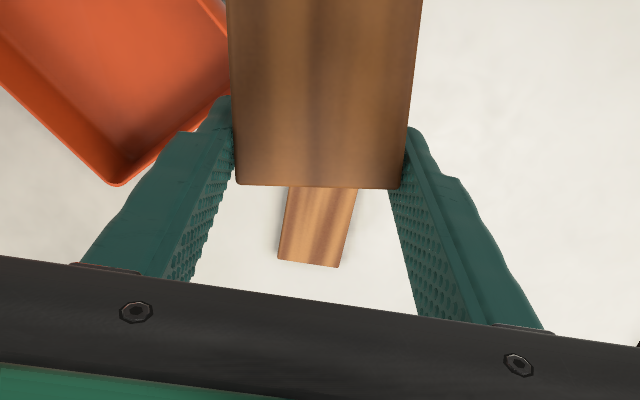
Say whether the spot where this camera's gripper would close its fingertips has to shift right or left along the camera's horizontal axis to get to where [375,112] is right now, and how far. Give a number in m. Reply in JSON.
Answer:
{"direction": "right", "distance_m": 0.020}

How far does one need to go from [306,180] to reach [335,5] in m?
0.059

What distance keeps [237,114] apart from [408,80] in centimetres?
5.7

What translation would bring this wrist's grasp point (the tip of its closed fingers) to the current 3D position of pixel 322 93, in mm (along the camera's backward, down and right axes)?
(47, -9, 2)

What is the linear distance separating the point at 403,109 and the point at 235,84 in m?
0.056

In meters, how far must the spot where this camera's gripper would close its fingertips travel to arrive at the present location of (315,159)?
0.038

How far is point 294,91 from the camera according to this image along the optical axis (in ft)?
0.523

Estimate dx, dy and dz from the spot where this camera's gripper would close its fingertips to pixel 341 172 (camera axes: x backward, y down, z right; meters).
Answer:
(0.033, 0.016, 0.009)

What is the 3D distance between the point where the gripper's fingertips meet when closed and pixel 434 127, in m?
0.192

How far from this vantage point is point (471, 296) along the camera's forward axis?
0.108m

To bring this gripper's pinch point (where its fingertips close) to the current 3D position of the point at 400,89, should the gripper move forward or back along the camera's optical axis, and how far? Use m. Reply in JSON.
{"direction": "back", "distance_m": 0.048}

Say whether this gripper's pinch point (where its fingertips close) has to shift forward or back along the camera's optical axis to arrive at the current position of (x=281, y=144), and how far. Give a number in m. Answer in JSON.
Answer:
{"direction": "back", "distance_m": 0.038}

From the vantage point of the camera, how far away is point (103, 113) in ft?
1.202

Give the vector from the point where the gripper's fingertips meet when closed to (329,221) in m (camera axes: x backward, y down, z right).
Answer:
(-0.197, 0.044, 0.009)

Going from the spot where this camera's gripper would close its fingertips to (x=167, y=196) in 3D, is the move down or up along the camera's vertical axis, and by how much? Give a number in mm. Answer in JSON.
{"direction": "down", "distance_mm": 25}

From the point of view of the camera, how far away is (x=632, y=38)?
0.341m

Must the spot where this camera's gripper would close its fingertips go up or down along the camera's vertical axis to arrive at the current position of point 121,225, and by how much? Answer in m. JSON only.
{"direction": "down", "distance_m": 0.032}

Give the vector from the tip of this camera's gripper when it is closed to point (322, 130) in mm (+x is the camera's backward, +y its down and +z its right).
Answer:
(41, 3, 2)

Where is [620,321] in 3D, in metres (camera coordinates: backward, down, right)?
(-0.469, 0.117, 0.289)

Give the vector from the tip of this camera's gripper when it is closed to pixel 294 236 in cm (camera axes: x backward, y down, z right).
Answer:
(-20.4, 5.7, -2.0)
